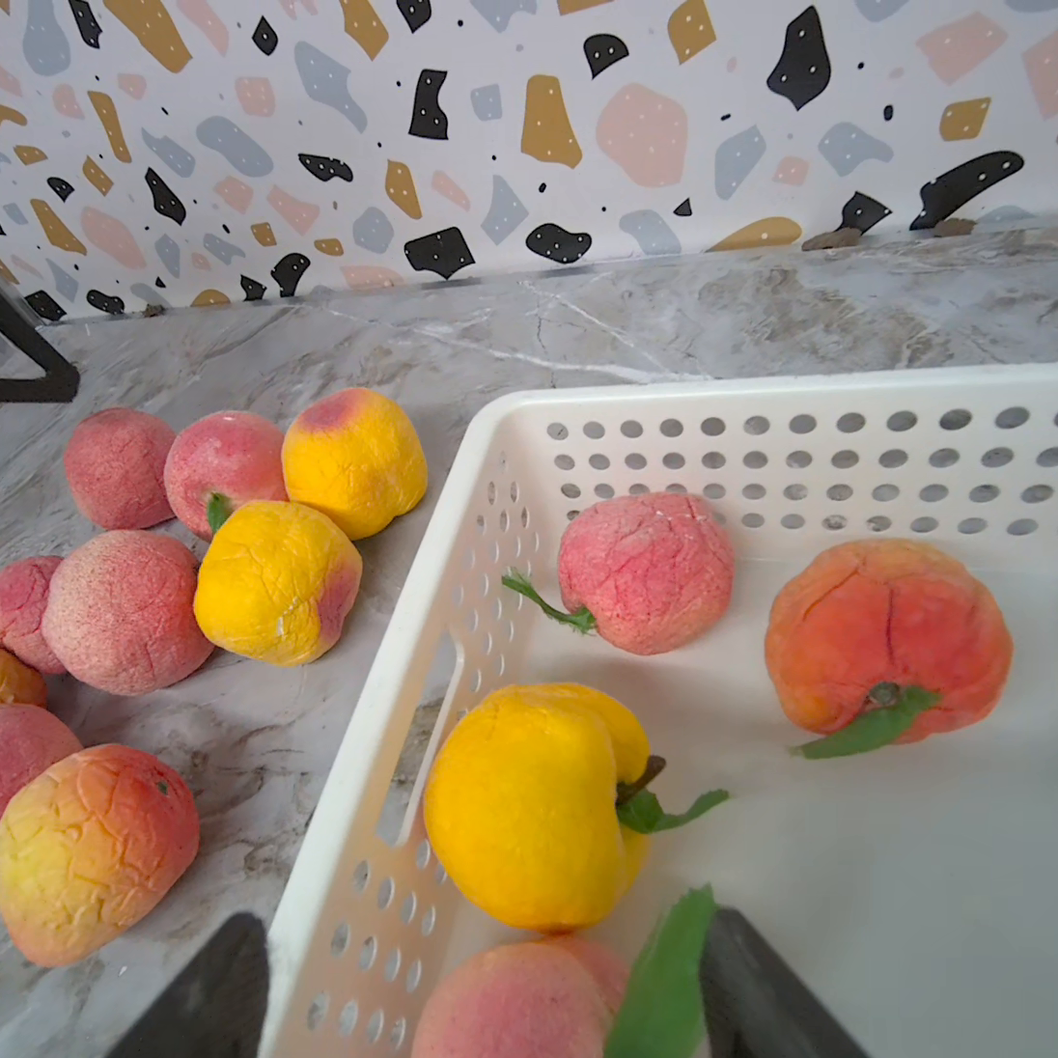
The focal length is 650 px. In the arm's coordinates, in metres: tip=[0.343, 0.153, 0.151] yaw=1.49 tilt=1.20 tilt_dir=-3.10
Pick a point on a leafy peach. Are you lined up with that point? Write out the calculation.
Leafy peach: at (514, 1053)
Spot straight below the gripper: (581, 1034)
Offset right in the picture ≈ -0.015 m
Offset up in the picture ≈ -0.003 m
Picture right, in the arm's axes = (cos(yaw), sin(yaw)) = (cos(1.49), sin(1.49)) = (0.081, 0.997)
Picture up, in the arm's axes = (-sin(yaw), cos(yaw)) = (-0.997, 0.081)
Move = offset right × picture right + offset up × picture up = -0.015 × (0.081, 0.997) + (-0.003) × (-0.997, 0.081) = (0.002, -0.015) m
Goal = tip + move = (0.343, 0.153) + (0.002, -0.015) = (0.345, 0.138) m
Length of the move = √(0.002² + (-0.015)²) = 0.015 m
Lined up (within 0.02 m)? 0.015 < 0.02, so yes
